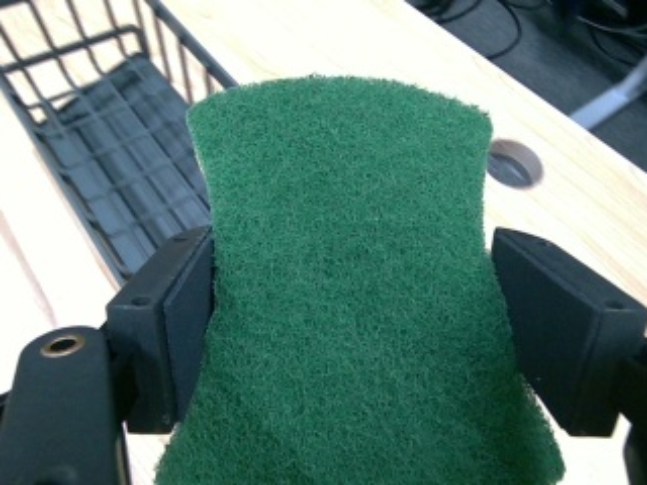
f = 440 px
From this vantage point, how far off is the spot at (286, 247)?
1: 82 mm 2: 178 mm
1: 82 mm
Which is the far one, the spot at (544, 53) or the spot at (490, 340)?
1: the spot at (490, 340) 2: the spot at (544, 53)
2: the spot at (544, 53)
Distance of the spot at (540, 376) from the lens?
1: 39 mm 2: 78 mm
2: 78 mm
